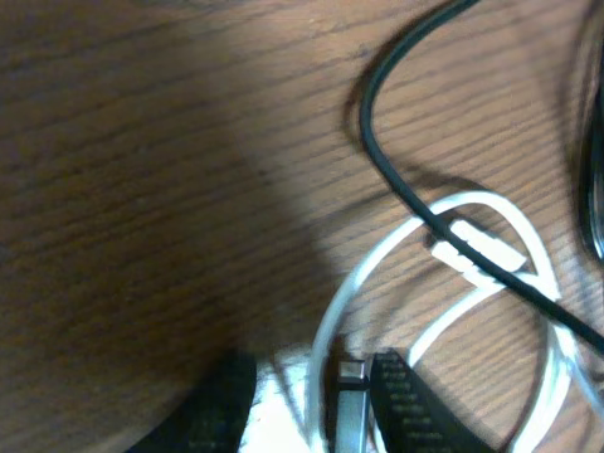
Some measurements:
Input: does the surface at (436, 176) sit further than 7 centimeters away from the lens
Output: yes
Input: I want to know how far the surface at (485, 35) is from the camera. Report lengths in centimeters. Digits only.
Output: 11.1
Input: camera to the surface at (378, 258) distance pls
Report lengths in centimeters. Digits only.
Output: 10.8
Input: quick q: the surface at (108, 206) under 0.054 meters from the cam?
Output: no
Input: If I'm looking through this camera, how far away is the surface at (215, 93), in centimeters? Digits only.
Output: 8.8
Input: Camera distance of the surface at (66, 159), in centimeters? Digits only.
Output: 7.9
